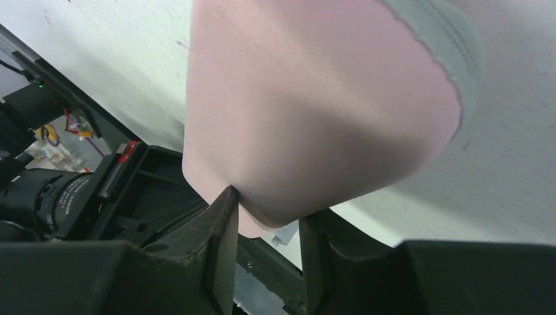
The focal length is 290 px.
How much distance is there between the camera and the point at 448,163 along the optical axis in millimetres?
114

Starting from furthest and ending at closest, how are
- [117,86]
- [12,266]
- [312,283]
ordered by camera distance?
[117,86]
[312,283]
[12,266]

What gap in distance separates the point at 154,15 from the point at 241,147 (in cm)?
11.9

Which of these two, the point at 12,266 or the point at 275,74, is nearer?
the point at 12,266

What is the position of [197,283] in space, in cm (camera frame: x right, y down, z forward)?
(-1.8, 2.9, 6.4)

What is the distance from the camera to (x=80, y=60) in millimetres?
313

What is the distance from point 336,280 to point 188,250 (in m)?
0.035

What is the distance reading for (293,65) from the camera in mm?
78

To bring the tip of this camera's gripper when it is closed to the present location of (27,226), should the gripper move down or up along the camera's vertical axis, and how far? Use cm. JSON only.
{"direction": "down", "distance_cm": 4.0}

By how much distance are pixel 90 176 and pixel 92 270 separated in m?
0.236

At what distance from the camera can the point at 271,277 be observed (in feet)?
1.277

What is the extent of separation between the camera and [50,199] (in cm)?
22.1

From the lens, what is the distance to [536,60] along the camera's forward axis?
0.077m

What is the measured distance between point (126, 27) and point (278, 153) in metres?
0.176

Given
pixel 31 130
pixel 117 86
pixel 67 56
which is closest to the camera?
pixel 117 86

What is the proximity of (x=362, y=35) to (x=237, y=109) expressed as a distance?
2.10 inches

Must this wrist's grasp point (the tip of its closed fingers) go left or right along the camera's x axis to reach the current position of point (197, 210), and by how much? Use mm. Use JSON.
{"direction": "left", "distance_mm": 56}

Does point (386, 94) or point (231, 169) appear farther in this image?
point (231, 169)

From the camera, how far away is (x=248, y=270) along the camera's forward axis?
440mm

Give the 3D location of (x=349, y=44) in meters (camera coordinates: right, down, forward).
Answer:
(0.018, -0.027, 0.067)

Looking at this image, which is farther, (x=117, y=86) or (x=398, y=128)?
(x=117, y=86)

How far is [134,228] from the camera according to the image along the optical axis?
197 mm

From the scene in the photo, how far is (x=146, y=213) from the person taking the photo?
210 millimetres

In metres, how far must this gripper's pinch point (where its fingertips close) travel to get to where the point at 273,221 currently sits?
0.018

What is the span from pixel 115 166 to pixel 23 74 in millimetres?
437

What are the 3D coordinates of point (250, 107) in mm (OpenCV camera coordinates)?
(-9, -17, 99)

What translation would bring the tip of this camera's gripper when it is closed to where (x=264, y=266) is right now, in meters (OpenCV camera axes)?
(-0.012, 0.128, 0.229)
